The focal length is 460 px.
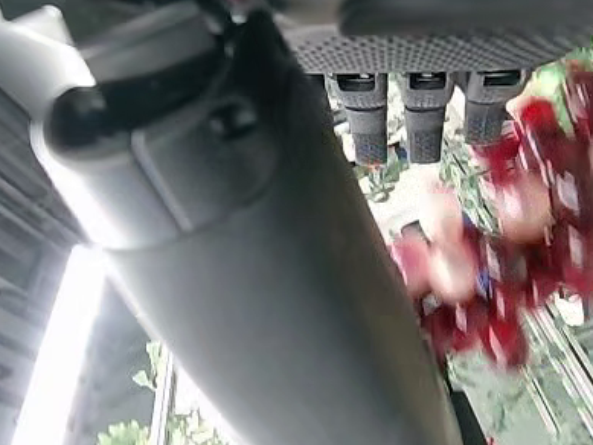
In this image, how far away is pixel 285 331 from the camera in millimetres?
64

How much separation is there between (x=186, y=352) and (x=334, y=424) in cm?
2.5

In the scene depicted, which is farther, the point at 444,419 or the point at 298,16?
the point at 444,419

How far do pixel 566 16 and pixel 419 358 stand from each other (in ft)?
0.19

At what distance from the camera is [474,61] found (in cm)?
8.0

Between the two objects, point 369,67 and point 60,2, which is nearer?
point 60,2

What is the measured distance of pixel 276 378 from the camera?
2.66 inches

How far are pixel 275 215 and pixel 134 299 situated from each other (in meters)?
0.02

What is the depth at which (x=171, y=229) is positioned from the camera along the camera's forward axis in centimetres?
5.7

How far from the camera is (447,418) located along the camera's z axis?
0.289ft

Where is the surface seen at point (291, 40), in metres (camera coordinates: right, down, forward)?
(-0.001, -0.029, 0.074)

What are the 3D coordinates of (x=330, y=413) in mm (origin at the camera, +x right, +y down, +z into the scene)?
(5, 29, 71)

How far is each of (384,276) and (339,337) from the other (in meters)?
0.01

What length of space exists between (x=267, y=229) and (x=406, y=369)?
37 millimetres

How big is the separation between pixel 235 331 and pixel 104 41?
0.126 ft

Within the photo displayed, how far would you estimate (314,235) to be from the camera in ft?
0.20

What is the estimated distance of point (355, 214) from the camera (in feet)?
0.22

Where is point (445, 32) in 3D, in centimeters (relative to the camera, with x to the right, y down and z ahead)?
(2.1, -2.8, 6.3)

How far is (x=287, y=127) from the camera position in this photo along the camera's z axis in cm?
5.8

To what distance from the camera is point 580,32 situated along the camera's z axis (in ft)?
0.19

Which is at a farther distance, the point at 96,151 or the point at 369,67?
the point at 369,67
